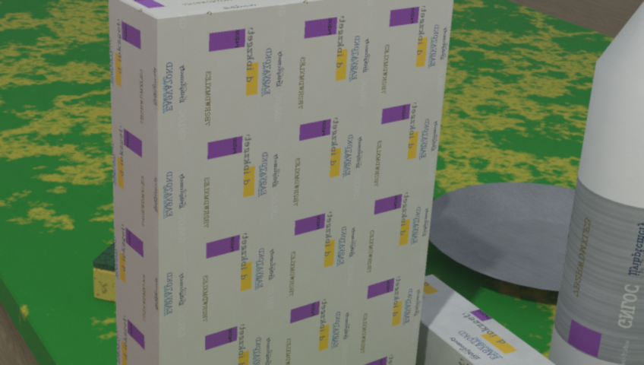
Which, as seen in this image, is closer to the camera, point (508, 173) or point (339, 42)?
point (339, 42)

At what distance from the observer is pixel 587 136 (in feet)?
2.29

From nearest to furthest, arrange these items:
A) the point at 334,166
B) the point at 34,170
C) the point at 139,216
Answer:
the point at 139,216 < the point at 334,166 < the point at 34,170

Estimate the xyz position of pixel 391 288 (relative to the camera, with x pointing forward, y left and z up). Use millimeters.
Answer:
(697, -46, -70)

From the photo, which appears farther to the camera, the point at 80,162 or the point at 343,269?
the point at 80,162

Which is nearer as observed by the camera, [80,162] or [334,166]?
[334,166]

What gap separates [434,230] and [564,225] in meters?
0.14

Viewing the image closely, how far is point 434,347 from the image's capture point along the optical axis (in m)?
0.75

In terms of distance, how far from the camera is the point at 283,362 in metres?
0.66

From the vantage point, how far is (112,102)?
0.59m

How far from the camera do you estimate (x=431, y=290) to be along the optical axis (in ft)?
2.63

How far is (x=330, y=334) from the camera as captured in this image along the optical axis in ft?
2.23

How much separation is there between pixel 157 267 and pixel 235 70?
116 mm

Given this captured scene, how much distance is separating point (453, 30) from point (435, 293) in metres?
0.93

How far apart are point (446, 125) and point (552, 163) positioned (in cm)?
14.8

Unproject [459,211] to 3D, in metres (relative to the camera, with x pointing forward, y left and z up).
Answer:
(0.999, -0.130, -0.027)

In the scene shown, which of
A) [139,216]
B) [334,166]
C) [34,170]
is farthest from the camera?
[34,170]

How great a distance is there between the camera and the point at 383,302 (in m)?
0.70

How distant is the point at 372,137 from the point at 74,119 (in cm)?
65.1

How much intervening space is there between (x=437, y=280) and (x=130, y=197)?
0.30 meters

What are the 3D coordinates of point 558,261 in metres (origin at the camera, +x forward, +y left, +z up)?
(0.934, -0.208, -0.070)

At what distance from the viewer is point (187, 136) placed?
0.56 m

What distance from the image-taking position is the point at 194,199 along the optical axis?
1.894ft
